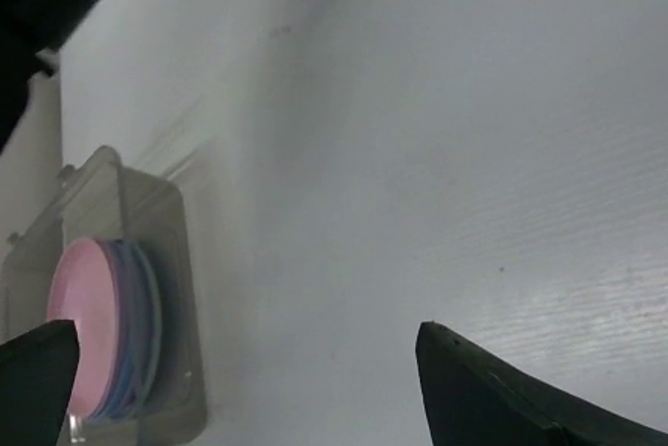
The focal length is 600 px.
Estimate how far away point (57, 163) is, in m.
1.002
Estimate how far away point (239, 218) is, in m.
0.534
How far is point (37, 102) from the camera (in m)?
1.010
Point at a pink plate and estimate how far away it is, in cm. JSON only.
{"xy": [82, 296], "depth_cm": 67.0}
